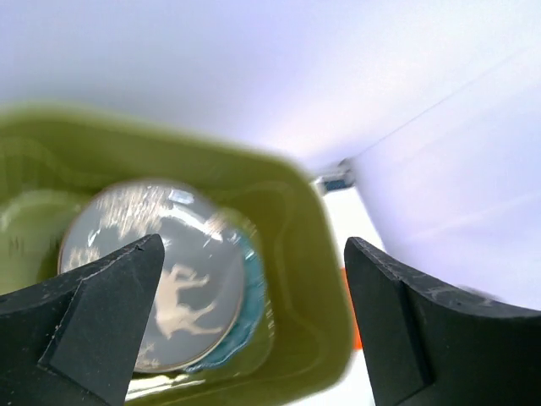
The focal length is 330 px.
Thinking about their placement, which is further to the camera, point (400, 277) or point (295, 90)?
point (295, 90)

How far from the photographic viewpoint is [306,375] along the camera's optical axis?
14.41 inches

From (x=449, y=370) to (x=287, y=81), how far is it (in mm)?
397

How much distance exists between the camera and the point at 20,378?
6.7 cm

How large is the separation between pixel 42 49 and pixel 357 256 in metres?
0.270

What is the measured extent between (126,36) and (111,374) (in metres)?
0.255

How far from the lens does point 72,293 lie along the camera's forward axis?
83 mm

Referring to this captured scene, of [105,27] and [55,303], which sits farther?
[105,27]

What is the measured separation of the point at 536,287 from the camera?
0.620 metres

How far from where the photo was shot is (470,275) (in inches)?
27.54

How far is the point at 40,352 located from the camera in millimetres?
71

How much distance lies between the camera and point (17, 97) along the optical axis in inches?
11.05

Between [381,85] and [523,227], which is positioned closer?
[381,85]

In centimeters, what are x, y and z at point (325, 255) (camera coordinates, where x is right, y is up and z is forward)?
(7.9, -6.4, 42.9)

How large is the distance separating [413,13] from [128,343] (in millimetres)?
435

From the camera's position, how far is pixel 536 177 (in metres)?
0.598

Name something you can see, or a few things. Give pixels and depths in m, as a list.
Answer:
- teal plate (252,296): 0.447 m

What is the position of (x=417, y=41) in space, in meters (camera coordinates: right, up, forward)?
(0.203, 0.218, 0.436)
